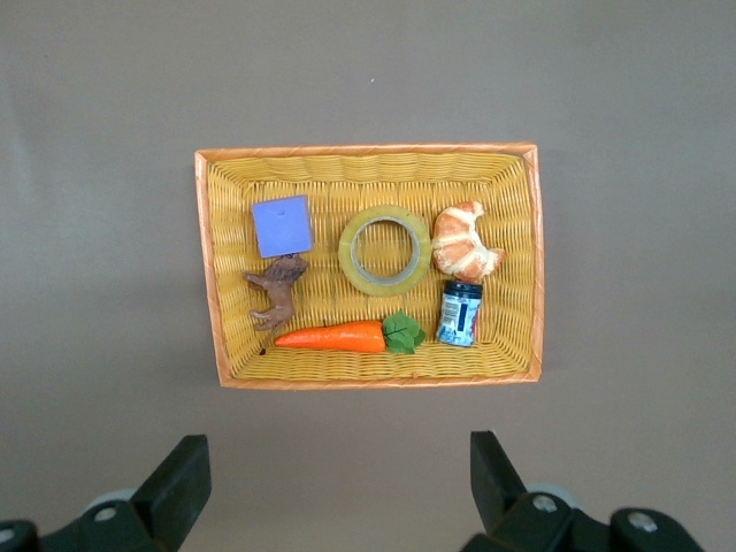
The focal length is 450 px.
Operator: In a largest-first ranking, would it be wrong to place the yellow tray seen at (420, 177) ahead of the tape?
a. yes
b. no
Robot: b.
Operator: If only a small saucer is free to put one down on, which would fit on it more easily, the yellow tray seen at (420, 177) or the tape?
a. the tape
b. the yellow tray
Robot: a.
